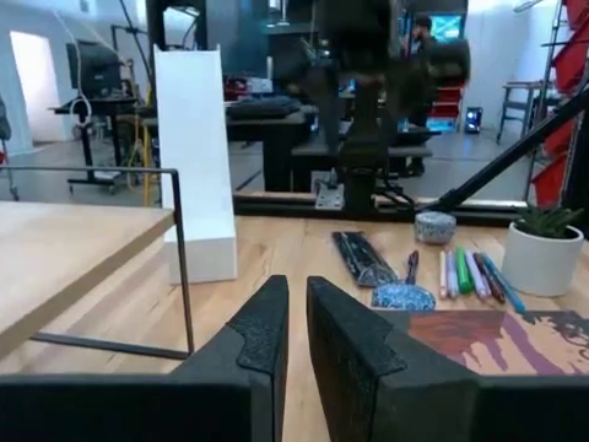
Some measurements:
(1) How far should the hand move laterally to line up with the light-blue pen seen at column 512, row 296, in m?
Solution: 0.276m right.
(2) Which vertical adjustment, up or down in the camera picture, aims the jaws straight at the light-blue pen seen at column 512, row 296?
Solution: Down.
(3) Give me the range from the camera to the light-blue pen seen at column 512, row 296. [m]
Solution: 0.456m.
